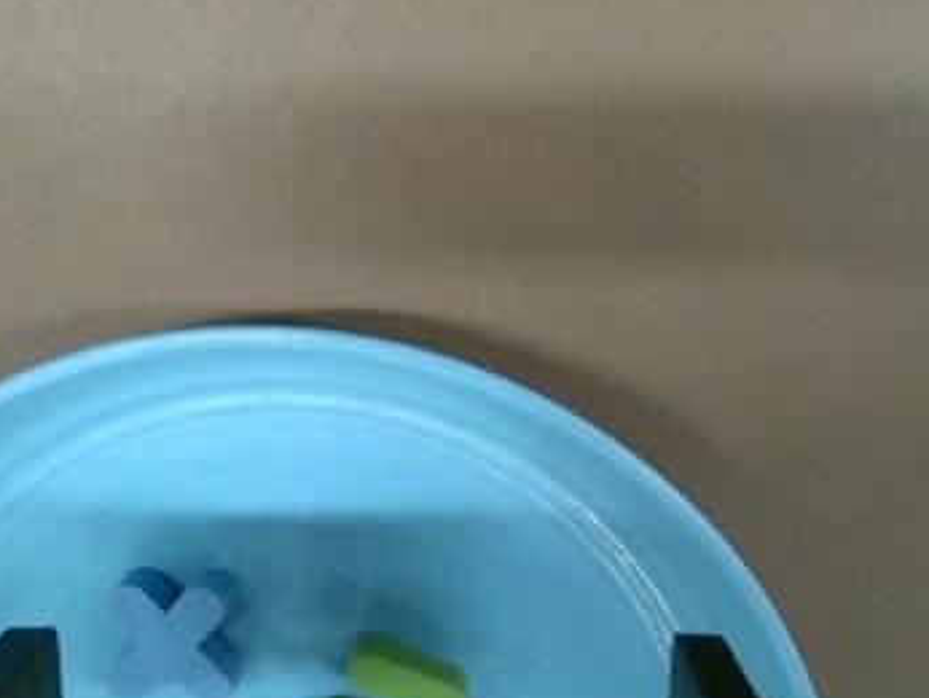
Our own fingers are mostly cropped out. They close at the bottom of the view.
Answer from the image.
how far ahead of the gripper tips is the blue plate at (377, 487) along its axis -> 3.1 cm
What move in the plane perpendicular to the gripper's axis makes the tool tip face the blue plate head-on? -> Right: 0.0 cm and up: 2.5 cm
